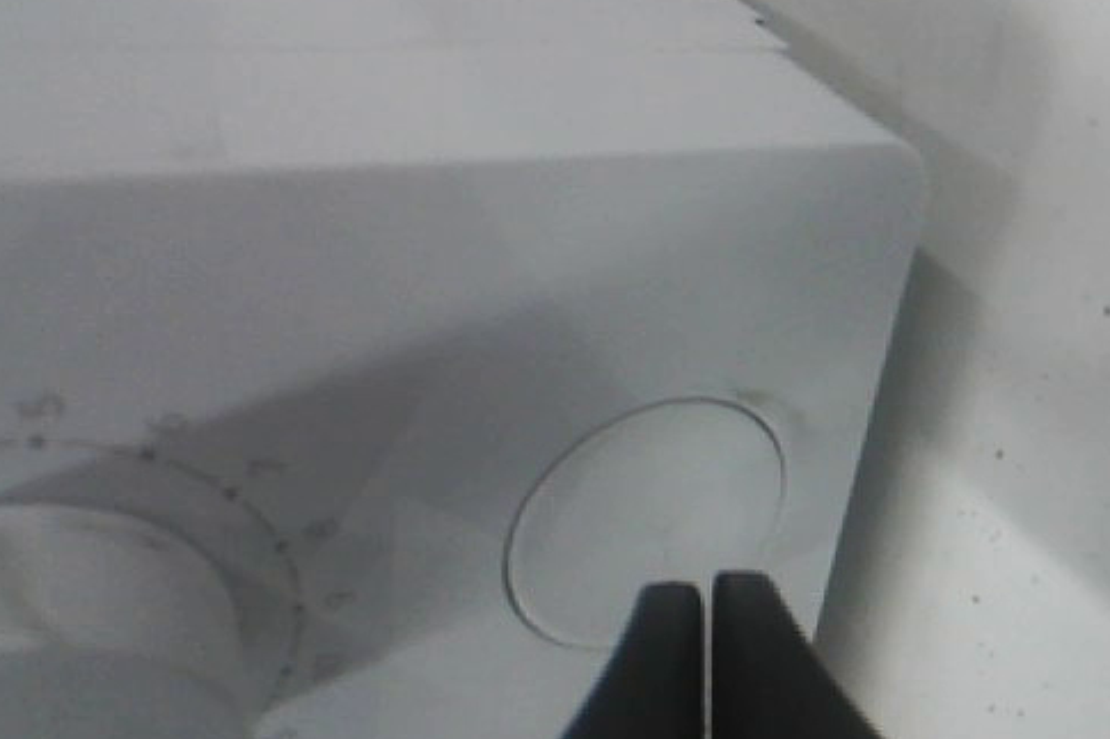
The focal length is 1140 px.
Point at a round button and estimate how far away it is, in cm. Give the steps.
Location: (669, 495)
Edge pixels: (510, 588), (777, 442)
Size in the image = √((777 − 510)² + (588 − 442)²) = 304 px
Actual size ≈ 3.4 cm
Distance from the camera = focal length × actual size ÷ size in the image = 1140 × 3.4 ÷ 304 = 12.8 cm
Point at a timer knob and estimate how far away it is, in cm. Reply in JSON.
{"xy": [99, 689], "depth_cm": 8.8}
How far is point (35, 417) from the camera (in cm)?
9.1
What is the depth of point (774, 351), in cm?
12.2
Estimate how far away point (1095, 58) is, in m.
0.124
